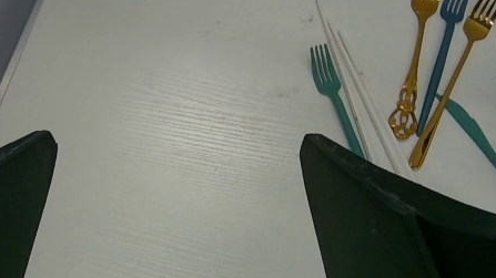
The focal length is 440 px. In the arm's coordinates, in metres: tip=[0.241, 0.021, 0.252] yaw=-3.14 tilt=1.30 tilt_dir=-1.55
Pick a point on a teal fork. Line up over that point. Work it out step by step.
Teal fork: pixel (326, 80)
Spot straight below the gripper: (202, 226)
Error right in the picture ≈ 0.120 m
Error up in the picture ≈ 0.135 m
Picture right, in the arm's axes = (cos(yaw), sin(yaw)) = (cos(-3.14), sin(-3.14)) = (-1.000, -0.002)
Picture up, in the arm's axes = (-sin(yaw), cos(yaw)) = (0.002, -1.000)
Move = error right × picture right + error up × picture up = 0.120 × (-1.000, -0.002) + 0.135 × (0.002, -1.000) = (-0.120, -0.135) m
Goal = tip + move = (0.241, 0.021) + (-0.120, -0.135) = (0.121, -0.114) m
Length of the move = √((-0.120)² + (-0.135)²) = 0.181 m
Lined up before moving (within 0.02 m)? 0.181 ≥ 0.02, so no
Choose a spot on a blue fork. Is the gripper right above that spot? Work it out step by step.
Blue fork: pixel (453, 10)
Spot straight below the gripper: (202, 226)
Error right in the picture ≈ 0.255 m
Error up in the picture ≈ 0.209 m
Picture right, in the arm's axes = (cos(yaw), sin(yaw)) = (cos(-3.14), sin(-3.14)) = (-1.000, -0.002)
Picture up, in the arm's axes = (-sin(yaw), cos(yaw)) = (0.002, -1.000)
Move = error right × picture right + error up × picture up = 0.255 × (-1.000, -0.002) + 0.209 × (0.002, -1.000) = (-0.255, -0.210) m
Goal = tip + move = (0.241, 0.021) + (-0.255, -0.210) = (-0.014, -0.189) m
Length of the move = √((-0.255)² + (-0.210)²) = 0.330 m
Lined up (within 0.02 m)? 0.330 ≥ 0.02, so no
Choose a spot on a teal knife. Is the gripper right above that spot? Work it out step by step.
Teal knife: pixel (457, 112)
Spot straight below the gripper: (202, 226)
Error right in the picture ≈ 0.236 m
Error up in the picture ≈ 0.100 m
Picture right, in the arm's axes = (cos(yaw), sin(yaw)) = (cos(-3.14), sin(-3.14)) = (-1.000, -0.002)
Picture up, in the arm's axes = (-sin(yaw), cos(yaw)) = (0.002, -1.000)
Move = error right × picture right + error up × picture up = 0.236 × (-1.000, -0.002) + 0.100 × (0.002, -1.000) = (-0.236, -0.100) m
Goal = tip + move = (0.241, 0.021) + (-0.236, -0.100) = (0.005, -0.079) m
Length of the move = √((-0.236)² + (-0.100)²) = 0.256 m
Lined up (within 0.02 m)? 0.256 ≥ 0.02, so no
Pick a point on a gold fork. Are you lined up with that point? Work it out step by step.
Gold fork: pixel (479, 23)
Spot straight below the gripper: (202, 226)
Error right in the picture ≈ 0.278 m
Error up in the picture ≈ 0.193 m
Picture right, in the arm's axes = (cos(yaw), sin(yaw)) = (cos(-3.14), sin(-3.14)) = (-1.000, -0.002)
Picture up, in the arm's axes = (-sin(yaw), cos(yaw)) = (0.002, -1.000)
Move = error right × picture right + error up × picture up = 0.278 × (-1.000, -0.002) + 0.193 × (0.002, -1.000) = (-0.278, -0.194) m
Goal = tip + move = (0.241, 0.021) + (-0.278, -0.194) = (-0.037, -0.173) m
Length of the move = √((-0.278)² + (-0.194)²) = 0.339 m
Lined up (within 0.02 m)? 0.339 ≥ 0.02, so no
